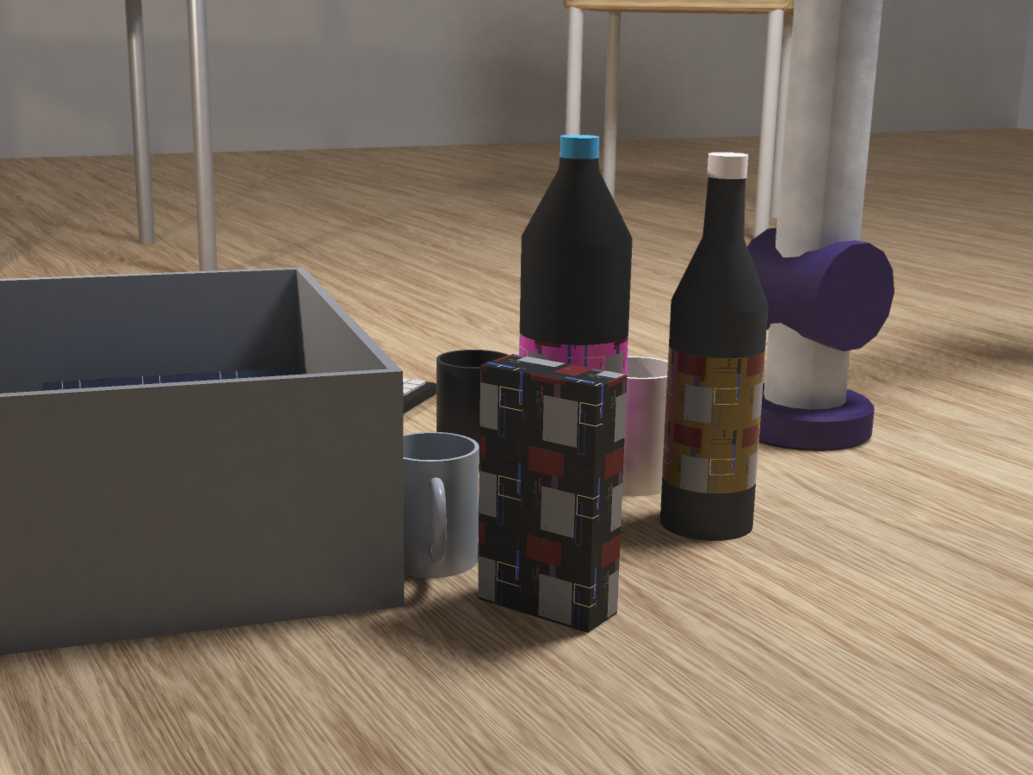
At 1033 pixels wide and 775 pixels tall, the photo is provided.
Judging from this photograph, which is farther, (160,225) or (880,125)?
(880,125)

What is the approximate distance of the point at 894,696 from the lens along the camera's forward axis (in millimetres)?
804

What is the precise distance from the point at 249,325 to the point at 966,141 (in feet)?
14.514

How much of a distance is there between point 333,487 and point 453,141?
3.749 m

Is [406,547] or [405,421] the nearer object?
[406,547]

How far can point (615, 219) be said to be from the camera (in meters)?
1.015

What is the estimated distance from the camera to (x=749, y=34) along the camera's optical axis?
5.023 metres

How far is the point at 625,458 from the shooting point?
3.721ft

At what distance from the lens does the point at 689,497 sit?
1.041 metres

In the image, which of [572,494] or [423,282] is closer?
[572,494]

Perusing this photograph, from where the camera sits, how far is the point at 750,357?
3.319ft

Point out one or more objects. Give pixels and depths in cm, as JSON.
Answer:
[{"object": "box", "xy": [551, 489], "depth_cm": 87.2}]

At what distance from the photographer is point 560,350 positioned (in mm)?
1019

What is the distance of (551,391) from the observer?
85.6cm

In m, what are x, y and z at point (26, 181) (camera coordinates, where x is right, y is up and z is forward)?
(-1.229, 0.517, 3.283)

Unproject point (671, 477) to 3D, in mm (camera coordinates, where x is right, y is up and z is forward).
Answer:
(124, -72, 1051)

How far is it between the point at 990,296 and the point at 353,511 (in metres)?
1.460

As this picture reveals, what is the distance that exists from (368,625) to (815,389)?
1.908 ft
